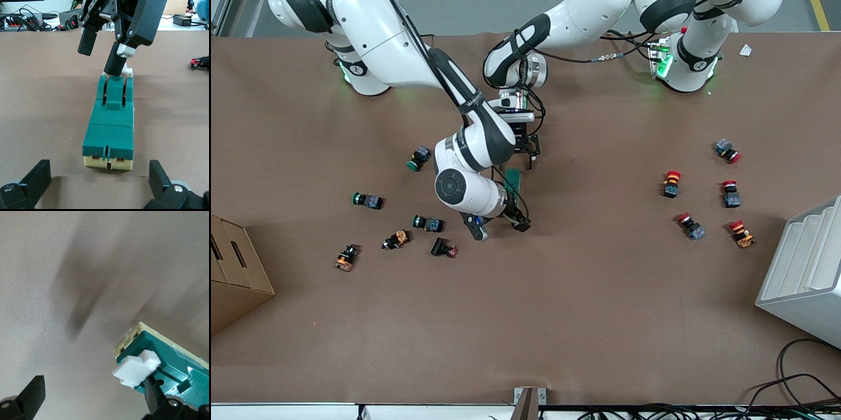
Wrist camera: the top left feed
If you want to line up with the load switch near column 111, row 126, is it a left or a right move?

right

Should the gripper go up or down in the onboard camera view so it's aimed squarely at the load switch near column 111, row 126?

up

